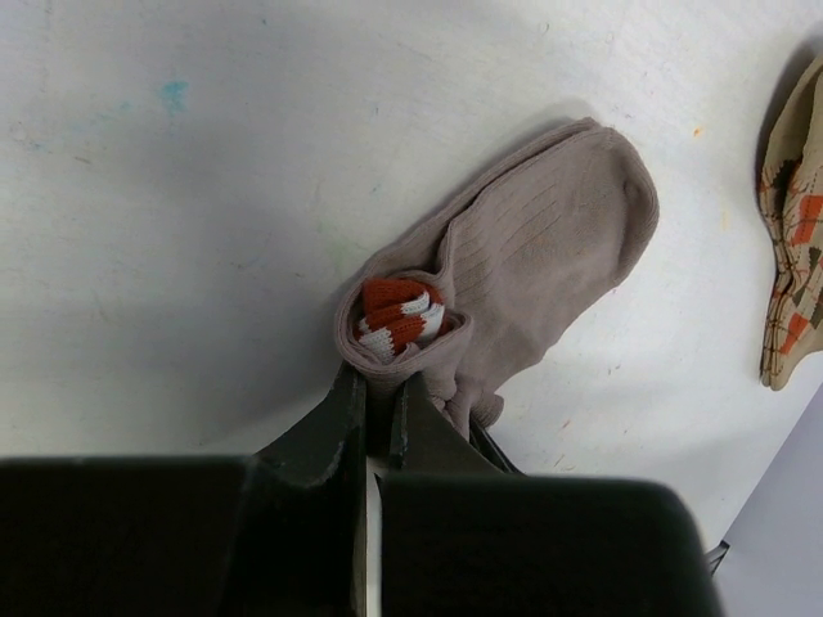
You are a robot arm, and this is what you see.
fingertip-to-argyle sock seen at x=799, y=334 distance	15.5 inches
